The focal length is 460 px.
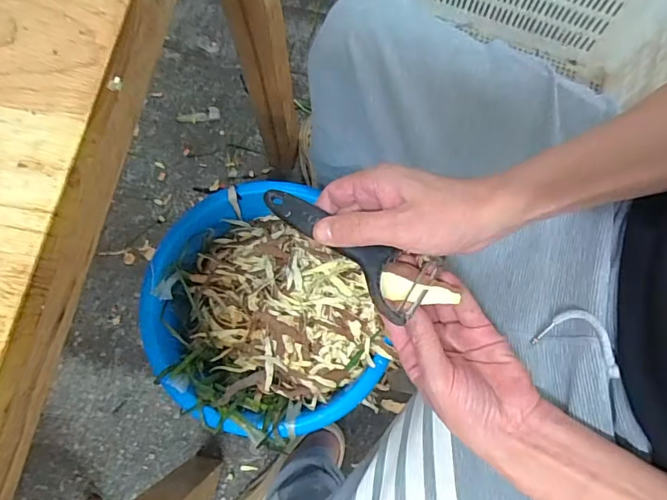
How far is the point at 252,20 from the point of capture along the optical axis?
586 mm

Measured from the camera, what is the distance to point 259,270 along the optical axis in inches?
27.73

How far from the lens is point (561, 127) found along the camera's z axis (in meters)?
0.419

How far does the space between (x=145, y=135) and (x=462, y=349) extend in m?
0.901

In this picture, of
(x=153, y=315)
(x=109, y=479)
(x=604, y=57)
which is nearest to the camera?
(x=153, y=315)

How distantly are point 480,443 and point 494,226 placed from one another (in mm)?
154

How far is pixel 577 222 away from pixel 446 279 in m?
0.134

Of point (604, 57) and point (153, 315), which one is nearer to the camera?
point (153, 315)

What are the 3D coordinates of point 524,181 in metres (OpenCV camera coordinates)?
(0.130, -0.047, 0.311)

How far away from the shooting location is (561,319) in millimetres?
361

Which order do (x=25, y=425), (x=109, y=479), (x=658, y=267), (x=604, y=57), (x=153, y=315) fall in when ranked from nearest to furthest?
(x=25, y=425) → (x=658, y=267) → (x=153, y=315) → (x=109, y=479) → (x=604, y=57)

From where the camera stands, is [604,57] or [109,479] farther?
[604,57]

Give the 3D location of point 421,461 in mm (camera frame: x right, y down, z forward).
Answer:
(78, 187, 405)

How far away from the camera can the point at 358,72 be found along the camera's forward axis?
48.9 centimetres

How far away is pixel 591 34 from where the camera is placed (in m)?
1.010

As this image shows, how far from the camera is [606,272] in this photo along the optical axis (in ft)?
1.163

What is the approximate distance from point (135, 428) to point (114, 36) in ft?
2.756

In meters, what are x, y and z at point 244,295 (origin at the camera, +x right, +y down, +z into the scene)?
(-0.137, 0.071, 0.704)

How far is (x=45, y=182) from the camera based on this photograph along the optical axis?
209mm

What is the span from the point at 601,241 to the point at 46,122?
0.382 m

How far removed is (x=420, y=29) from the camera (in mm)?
464

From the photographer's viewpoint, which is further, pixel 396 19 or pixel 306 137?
pixel 306 137

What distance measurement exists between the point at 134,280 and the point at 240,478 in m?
0.447
